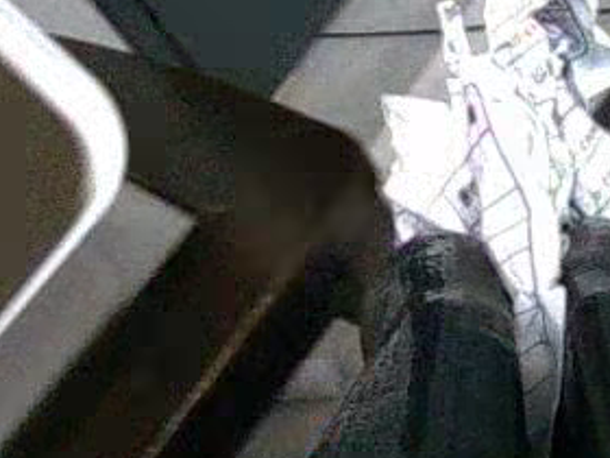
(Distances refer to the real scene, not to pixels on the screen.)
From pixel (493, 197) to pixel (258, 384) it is 30.9cm.
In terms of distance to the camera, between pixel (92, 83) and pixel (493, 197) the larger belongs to pixel (92, 83).
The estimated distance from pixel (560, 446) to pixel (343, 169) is 31.0cm.
